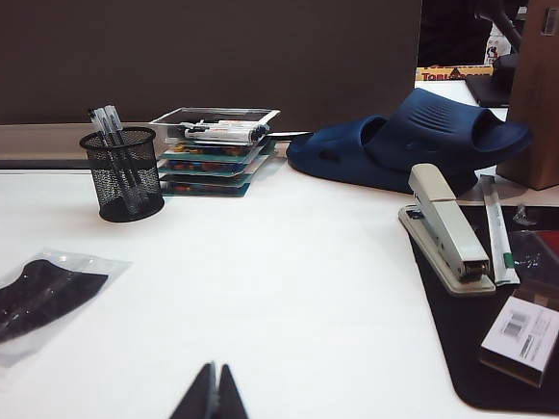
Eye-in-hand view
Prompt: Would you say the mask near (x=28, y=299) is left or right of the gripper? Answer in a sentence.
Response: Aligning the TCP with the mask near (x=28, y=299) requires a shift to the left.

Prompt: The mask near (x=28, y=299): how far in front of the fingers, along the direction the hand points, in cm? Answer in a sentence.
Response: To be level with the mask near (x=28, y=299), the gripper must still advance 23.8 cm.

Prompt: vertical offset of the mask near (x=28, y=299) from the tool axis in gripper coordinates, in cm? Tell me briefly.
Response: Move the gripper 20.9 cm down.

